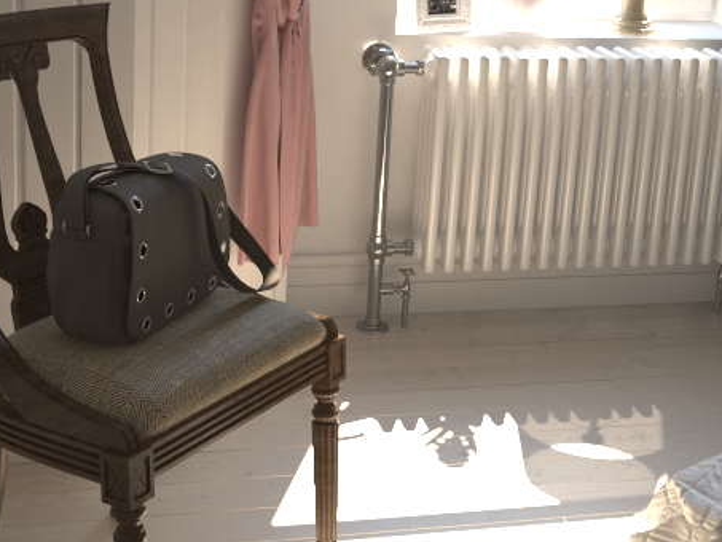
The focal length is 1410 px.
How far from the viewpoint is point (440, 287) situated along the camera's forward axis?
11.4 ft

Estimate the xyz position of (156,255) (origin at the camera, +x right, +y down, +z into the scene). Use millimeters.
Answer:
(-287, -23, 1989)

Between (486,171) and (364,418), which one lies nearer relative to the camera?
(364,418)

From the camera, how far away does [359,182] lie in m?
3.36

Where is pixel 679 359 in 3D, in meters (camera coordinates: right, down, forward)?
(0.75, 0.21, 3.31)

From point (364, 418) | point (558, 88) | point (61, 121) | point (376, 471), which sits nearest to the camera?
point (61, 121)

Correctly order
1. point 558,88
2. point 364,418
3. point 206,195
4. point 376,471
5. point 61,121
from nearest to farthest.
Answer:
point 206,195 → point 61,121 → point 376,471 → point 364,418 → point 558,88

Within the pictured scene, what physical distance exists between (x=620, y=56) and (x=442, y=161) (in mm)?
488

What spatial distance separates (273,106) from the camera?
274 cm

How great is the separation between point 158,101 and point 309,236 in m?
0.88

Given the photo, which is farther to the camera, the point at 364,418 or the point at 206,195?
the point at 364,418

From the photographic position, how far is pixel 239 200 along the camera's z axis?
2867 millimetres

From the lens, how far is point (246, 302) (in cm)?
218

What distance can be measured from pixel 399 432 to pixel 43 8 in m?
1.15

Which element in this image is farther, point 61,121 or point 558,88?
point 558,88

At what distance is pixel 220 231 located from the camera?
7.08 feet

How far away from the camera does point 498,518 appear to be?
8.45ft

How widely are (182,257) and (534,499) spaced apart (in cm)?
94

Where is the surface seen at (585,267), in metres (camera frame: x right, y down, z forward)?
(0.57, -0.01, 3.57)

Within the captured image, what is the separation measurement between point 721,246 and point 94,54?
1.80 metres

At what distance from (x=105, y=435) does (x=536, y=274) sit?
73.7 inches

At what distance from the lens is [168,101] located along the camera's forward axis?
8.50ft

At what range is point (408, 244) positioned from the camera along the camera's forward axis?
3.33 metres
